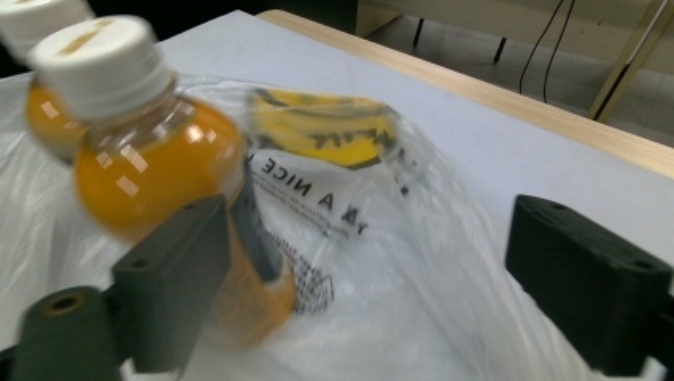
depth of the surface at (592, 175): 26.2 centimetres.
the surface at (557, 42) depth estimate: 120.3 centimetres.
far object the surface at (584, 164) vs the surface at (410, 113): The surface at (410, 113).
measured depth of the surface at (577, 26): 114.4 centimetres.
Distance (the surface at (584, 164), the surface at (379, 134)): 16.3 centimetres.
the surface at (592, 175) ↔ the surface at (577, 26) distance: 119.9 centimetres.
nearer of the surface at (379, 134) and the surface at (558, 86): The surface at (379, 134).
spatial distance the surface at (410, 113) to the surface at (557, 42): 120.7 centimetres.
